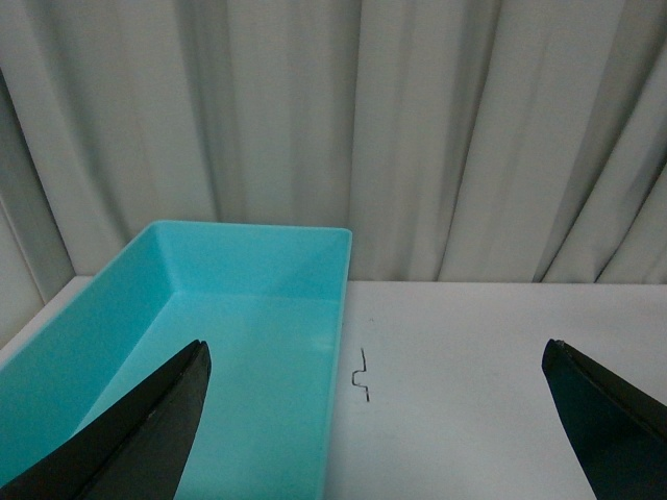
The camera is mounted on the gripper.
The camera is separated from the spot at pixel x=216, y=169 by 49.5 centimeters.
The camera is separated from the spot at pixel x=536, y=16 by 38.2 centimeters.
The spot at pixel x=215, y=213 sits 51.7 centimeters from the camera.
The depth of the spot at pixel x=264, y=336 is 47.9 centimeters.
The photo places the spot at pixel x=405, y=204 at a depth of 51.2 centimeters.
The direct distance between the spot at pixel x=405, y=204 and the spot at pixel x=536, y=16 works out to 22.8 centimeters.
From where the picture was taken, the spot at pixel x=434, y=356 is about 46.4 centimeters away.
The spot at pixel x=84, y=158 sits 48.0 centimeters from the camera.
